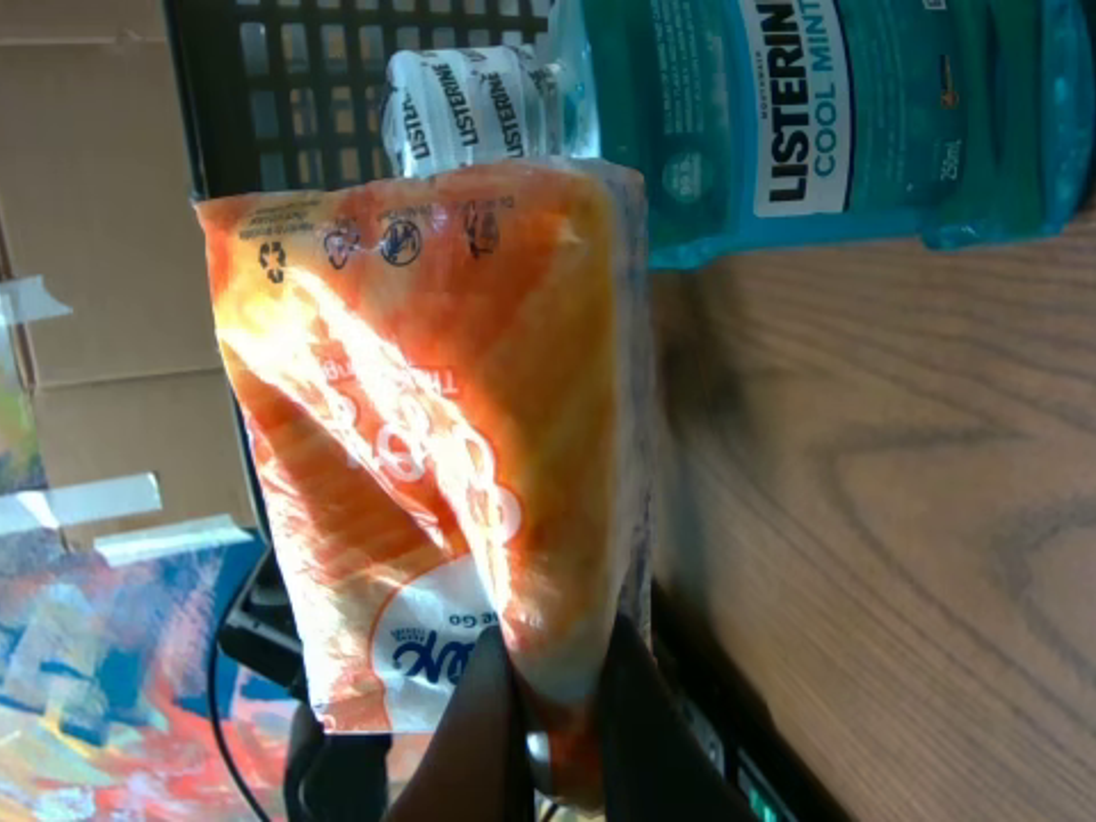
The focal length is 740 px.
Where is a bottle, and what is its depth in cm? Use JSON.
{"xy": [818, 122], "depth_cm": 16.6}
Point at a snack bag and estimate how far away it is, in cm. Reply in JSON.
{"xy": [434, 327], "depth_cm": 7.8}
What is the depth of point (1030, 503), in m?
0.218
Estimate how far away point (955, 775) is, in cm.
26.3
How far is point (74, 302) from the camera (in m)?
0.876
